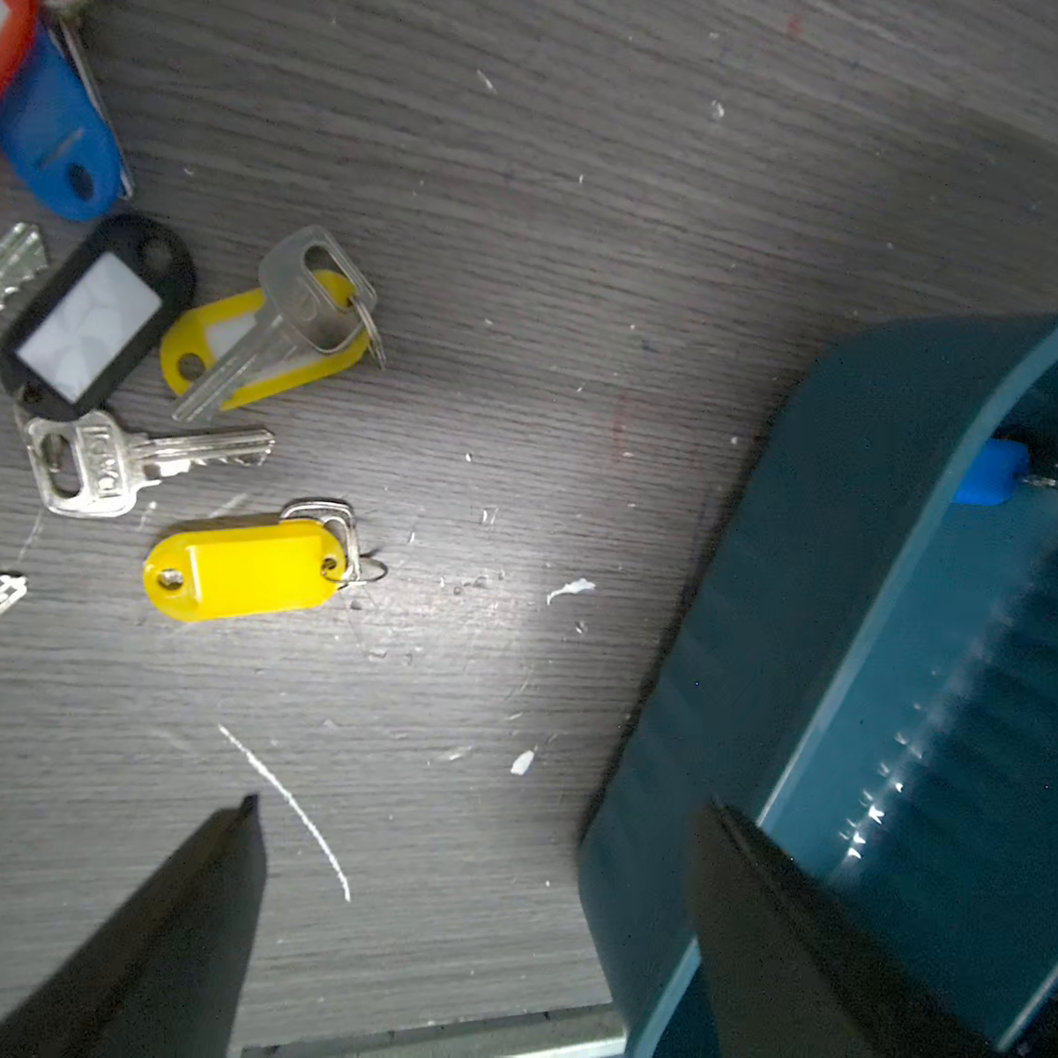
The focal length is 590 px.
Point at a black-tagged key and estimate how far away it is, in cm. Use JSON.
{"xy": [99, 317], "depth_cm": 12.8}
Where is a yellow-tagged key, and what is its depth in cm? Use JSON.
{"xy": [211, 328], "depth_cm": 13.5}
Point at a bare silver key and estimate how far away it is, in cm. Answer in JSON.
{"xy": [116, 460], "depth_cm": 13.9}
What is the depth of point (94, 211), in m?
0.12
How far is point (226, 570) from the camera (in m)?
0.15
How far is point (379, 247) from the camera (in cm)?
14.0
